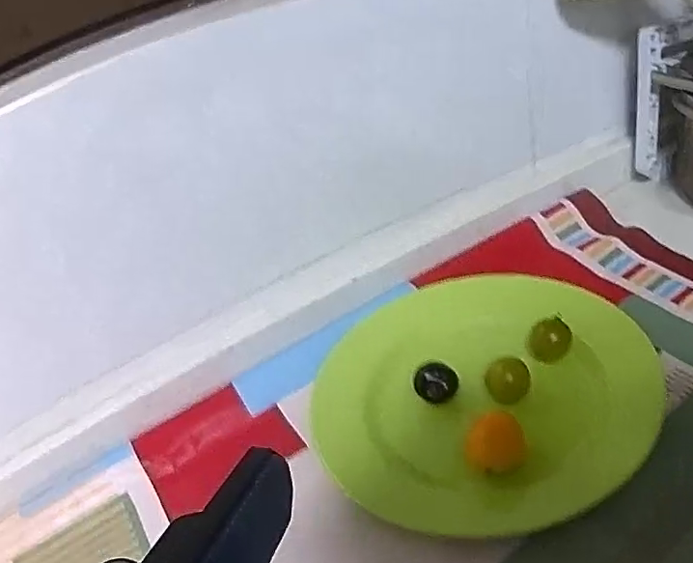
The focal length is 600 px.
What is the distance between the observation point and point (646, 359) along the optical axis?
32.6 centimetres

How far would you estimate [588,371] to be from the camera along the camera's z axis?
348 millimetres

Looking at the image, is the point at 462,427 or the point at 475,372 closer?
the point at 462,427

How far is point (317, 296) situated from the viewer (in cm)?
42.6

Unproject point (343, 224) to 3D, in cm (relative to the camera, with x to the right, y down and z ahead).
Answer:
(-0.3, -4.1, 43.0)

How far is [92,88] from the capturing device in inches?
12.18

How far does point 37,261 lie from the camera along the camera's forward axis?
33.1cm

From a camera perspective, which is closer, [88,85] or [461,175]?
[88,85]

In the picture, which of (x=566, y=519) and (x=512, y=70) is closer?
(x=566, y=519)

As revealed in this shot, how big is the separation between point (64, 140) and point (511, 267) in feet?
1.11

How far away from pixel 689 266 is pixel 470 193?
190 mm

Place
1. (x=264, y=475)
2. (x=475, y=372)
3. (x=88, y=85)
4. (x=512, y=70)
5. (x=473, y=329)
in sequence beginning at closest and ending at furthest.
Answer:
(x=264, y=475)
(x=88, y=85)
(x=475, y=372)
(x=473, y=329)
(x=512, y=70)

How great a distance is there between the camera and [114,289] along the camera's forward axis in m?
0.36

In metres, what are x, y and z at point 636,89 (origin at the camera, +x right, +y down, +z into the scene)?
(0.283, -0.199, 0.525)

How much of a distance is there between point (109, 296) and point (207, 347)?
0.254 ft

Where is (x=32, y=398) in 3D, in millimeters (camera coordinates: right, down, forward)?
(-218, 74, 358)

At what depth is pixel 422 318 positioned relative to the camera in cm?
42.2

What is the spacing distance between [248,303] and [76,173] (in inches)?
5.99

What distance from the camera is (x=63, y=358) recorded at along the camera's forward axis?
36.2 centimetres

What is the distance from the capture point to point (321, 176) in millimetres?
406

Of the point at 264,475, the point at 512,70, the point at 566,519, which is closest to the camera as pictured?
the point at 264,475

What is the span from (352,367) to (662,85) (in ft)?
1.26

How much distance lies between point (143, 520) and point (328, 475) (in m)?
0.13
